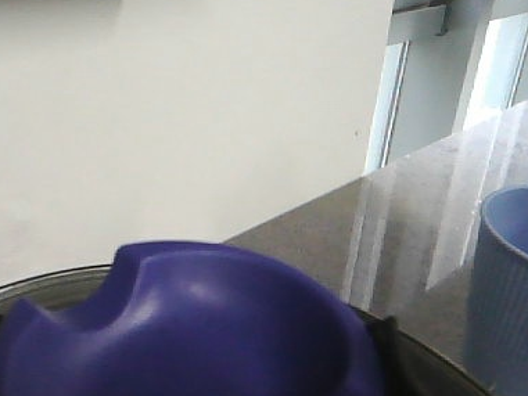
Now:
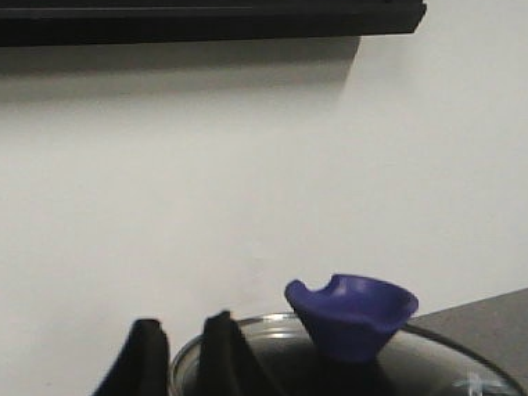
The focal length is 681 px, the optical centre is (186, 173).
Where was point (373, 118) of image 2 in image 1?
[157, 37]
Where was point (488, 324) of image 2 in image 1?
[271, 255]
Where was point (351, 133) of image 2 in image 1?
[132, 57]
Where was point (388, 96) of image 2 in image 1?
[174, 10]
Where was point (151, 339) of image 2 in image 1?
on the gripper
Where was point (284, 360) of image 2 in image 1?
out of view
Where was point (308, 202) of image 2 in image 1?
[83, 145]
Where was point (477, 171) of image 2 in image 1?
[262, 92]
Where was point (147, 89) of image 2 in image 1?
out of view
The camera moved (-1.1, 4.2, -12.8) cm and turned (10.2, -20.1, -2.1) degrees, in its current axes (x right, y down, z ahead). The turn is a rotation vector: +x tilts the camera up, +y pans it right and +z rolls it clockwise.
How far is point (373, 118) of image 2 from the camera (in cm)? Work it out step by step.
In image 1: (157, 37)
Lens distortion: small
Without the rotation = (157, 37) rotated by (-10.2, 20.1, 2.1) degrees = (405, 161)
Parallax in y = 161 - 118 = 43 px
Pixels from centre = 161 - 173 = -12 px
Depth = (focal length × move down - pixels from centre × move ahead) / parallax = (681 × 4.2 - (-12) × (-12.8)) / 43 = (2860.2 - 153.6) / 43 = 2706.6 / 43 = 62.9 cm
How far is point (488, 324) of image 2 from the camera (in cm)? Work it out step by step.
In image 1: (271, 255)
Lens distortion: small
Without the rotation = (271, 255) rotated by (-10.2, 20.1, 2.1) degrees = (540, 410)
Parallax in y = 410 - 324 = 86 px
Pixels from centre = 410 - 173 = 237 px
Depth = (focal length × move down - pixels from centre × move ahead) / parallax = (681 × 4.2 - 237 × (-12.8)) / 86 = (2860.2 - (-3033.6)) / 86 = 5893.8 / 86 = 68.5 cm
